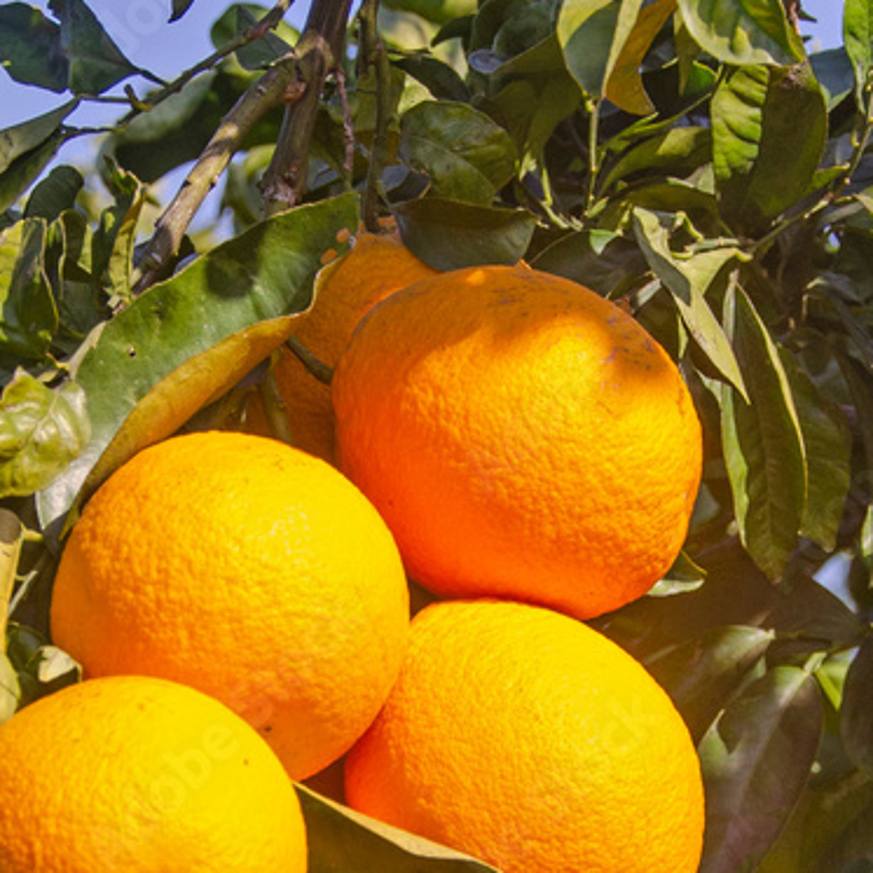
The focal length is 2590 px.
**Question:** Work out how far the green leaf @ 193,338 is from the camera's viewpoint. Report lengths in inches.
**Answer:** 22.2 inches from the camera.

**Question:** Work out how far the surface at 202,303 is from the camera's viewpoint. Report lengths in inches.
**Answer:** 22.2 inches from the camera.

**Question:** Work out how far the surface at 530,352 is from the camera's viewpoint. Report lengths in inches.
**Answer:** 22.1 inches from the camera.

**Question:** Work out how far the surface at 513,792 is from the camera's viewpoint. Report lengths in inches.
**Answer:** 21.3 inches from the camera.

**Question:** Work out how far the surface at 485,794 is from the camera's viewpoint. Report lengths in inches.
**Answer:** 21.4 inches from the camera.

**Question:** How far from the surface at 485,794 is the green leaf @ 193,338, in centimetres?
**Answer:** About 11.9 centimetres.

